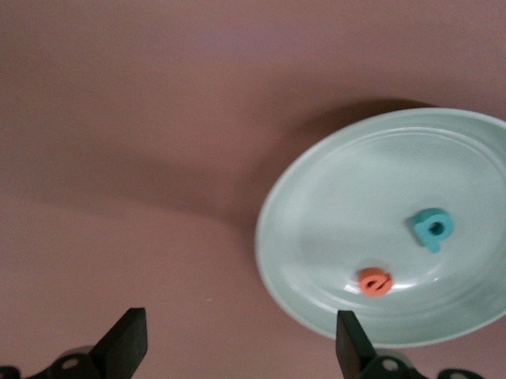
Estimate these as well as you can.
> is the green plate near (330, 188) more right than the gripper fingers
yes
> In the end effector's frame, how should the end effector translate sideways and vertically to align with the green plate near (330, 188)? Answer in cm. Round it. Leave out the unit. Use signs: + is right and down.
(6, -6)
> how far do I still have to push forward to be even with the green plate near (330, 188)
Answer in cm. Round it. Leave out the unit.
7
